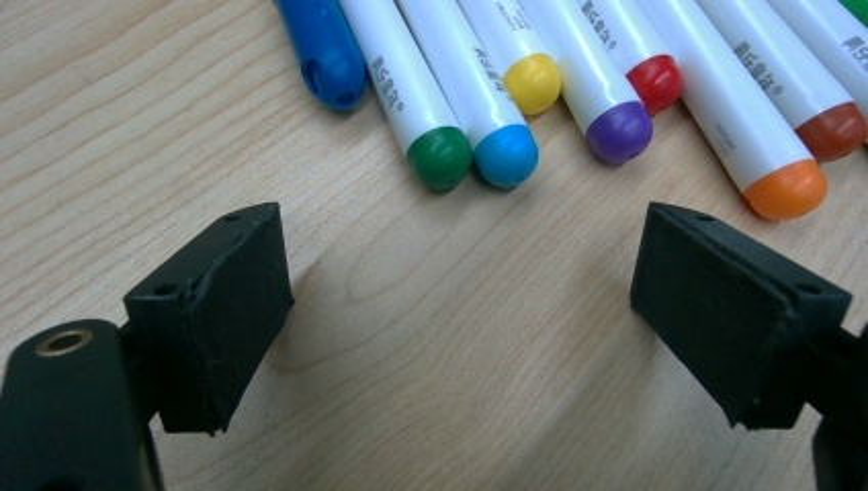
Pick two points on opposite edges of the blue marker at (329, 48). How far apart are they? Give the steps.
Real span ≈ 1.5 cm
Edges: (298, 60), (354, 39)
Span in pixels = √((354 - 298)² + (60 - 39)²) = 60 px
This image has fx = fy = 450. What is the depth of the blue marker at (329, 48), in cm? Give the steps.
Distance = focal length · real span / span in pixels = 450 · 1.5 / 60 = 11.2 cm
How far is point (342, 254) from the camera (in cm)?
10.5
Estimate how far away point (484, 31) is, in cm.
11.6
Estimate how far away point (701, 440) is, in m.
0.089
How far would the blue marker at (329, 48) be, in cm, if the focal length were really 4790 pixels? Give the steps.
Distance = focal length · real span / span in pixels = 4790 · 1.5 / 60 = 119.8 cm
